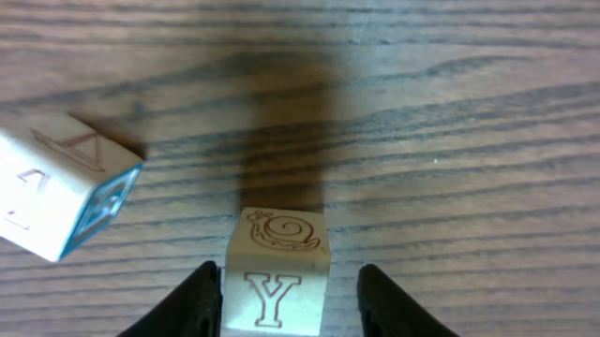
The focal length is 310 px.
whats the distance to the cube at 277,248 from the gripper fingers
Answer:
1.4 cm
